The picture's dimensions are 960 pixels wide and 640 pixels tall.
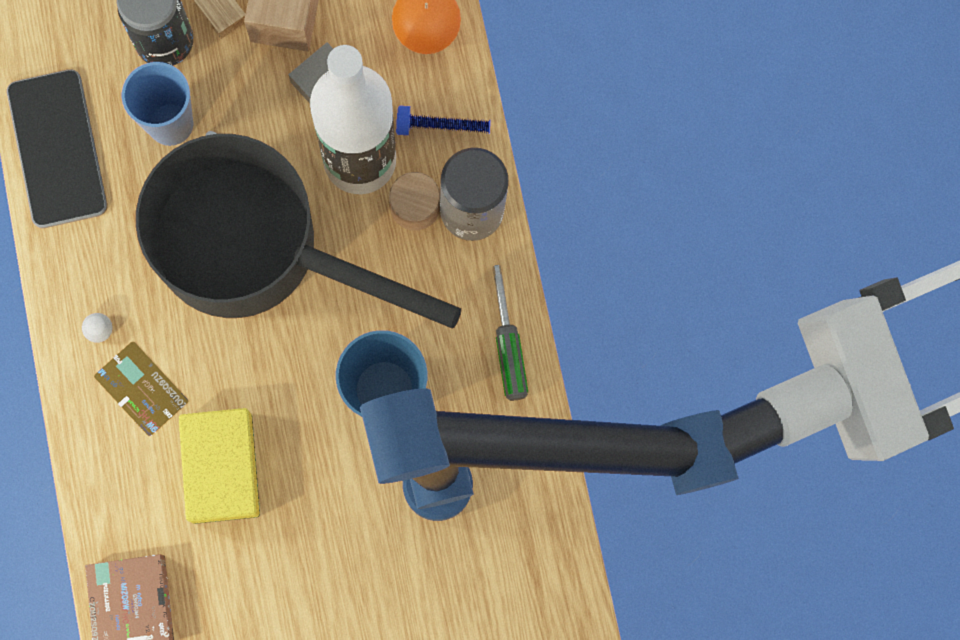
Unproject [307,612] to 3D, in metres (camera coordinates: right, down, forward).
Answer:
(-0.171, 0.289, 1.674)

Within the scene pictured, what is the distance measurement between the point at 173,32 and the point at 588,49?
115.6 cm

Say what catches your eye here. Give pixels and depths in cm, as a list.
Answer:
- card (141, 388): 171.1 cm
- cup (378, 368): 171.8 cm

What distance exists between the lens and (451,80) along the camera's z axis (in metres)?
1.781

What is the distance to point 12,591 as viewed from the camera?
2.550m

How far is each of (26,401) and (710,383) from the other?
105.8 centimetres

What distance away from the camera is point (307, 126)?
176.8 centimetres

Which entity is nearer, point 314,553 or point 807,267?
point 314,553

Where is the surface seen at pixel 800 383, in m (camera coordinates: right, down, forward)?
(0.265, 0.052, 1.399)

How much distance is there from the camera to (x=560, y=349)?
2.642 meters

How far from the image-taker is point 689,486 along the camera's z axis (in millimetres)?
1358

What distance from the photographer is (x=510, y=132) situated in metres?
2.705

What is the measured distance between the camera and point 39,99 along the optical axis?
175.7cm

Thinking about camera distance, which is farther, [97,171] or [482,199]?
[97,171]

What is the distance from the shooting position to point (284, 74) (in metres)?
1.778

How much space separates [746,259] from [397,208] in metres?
1.089

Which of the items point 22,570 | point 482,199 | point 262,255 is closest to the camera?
point 482,199

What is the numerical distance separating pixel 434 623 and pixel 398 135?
0.503m
